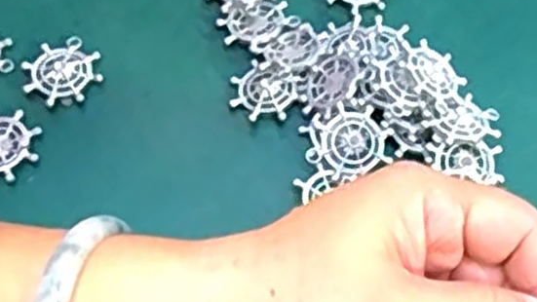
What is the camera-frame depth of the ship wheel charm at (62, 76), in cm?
33.2
